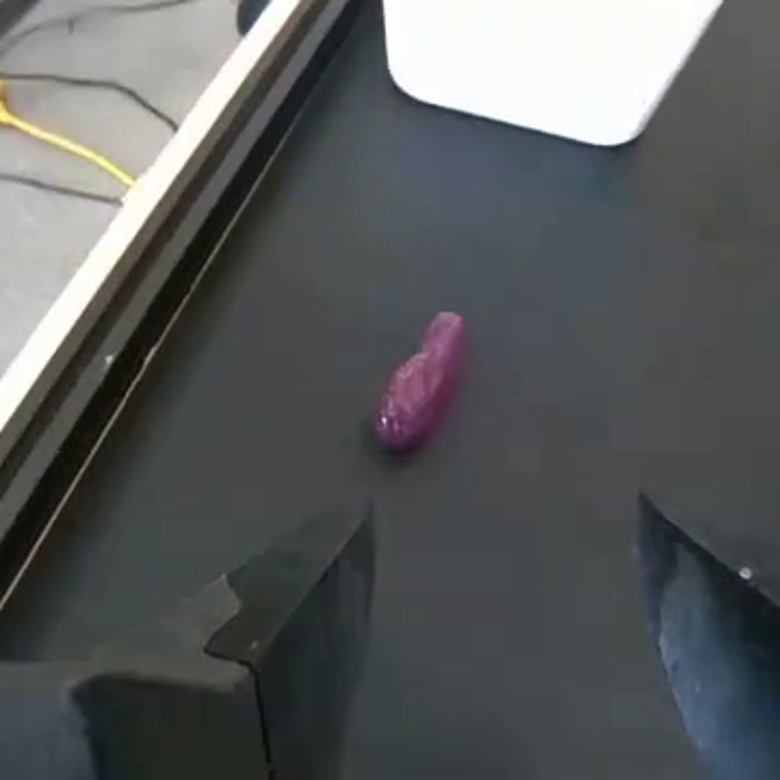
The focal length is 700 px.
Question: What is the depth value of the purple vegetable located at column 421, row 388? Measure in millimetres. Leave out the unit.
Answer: 245

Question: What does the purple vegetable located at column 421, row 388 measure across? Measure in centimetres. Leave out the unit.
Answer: 2.1

